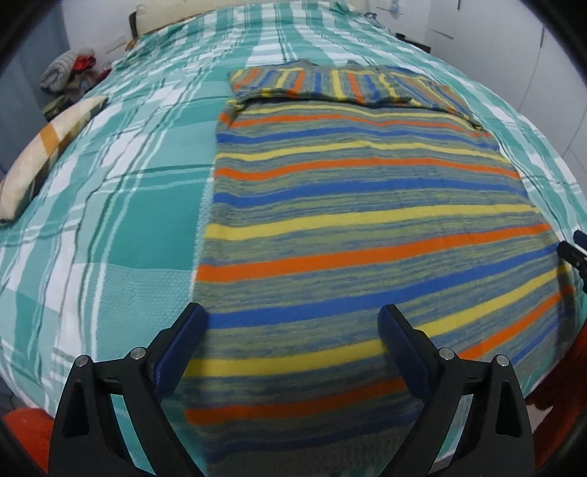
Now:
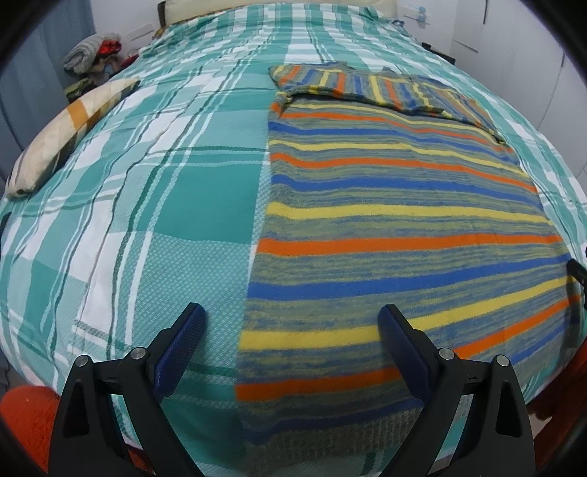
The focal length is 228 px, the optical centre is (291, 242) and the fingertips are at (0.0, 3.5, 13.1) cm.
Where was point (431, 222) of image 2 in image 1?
[389, 229]
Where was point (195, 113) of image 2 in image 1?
[151, 131]
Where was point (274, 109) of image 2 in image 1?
[223, 119]
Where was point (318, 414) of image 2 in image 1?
[266, 438]
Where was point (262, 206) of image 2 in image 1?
[203, 228]
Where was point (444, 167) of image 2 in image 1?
[409, 161]
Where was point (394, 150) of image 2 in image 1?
[350, 149]
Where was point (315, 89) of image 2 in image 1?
[268, 92]
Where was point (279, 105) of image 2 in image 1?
[227, 115]
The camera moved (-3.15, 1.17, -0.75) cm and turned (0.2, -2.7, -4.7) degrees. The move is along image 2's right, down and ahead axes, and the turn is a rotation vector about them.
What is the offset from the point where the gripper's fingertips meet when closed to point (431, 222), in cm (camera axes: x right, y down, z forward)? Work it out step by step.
Same point in image 1: (389, 229)
Lens distortion: too large to triangulate
Depth by eye: about 14.0 cm
Right of the camera: about 10.1 cm
Down from the camera: about -1.4 cm
From the fingertips = (right, down, depth) - fingertips = (10.1, -1.4, 14.0) - (0.0, 3.5, 13.1) = (10.1, -4.9, 0.9) cm
Would closing now pinch that exact spot? no
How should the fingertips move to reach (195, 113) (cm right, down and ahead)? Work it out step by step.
Same point in image 1: (151, 131)
Lens distortion: too large to triangulate
Depth by eye: about 23.5 cm
Right of the camera: about -12.1 cm
Down from the camera: about -16.3 cm
From the fingertips = (right, down, depth) - fingertips = (-12.1, -16.3, 23.5) - (0.0, 3.5, 13.1) = (-12.1, -19.8, 10.4) cm
Would closing now pinch that exact spot? no
